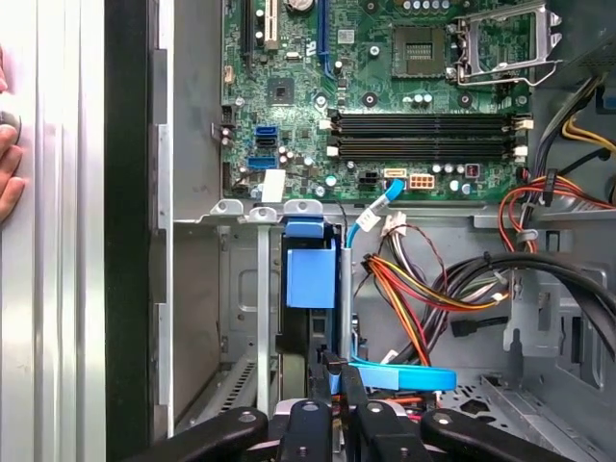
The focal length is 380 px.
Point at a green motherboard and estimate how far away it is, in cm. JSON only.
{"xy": [343, 96], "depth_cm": 30.9}
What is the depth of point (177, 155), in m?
0.24
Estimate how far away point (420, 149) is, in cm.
30.1
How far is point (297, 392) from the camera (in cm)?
17.7
